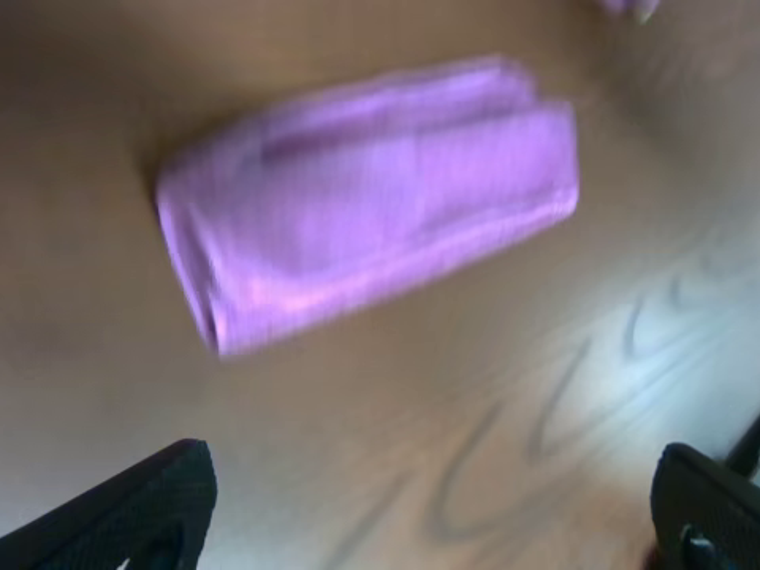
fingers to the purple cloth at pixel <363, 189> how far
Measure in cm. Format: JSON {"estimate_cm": 22.0}
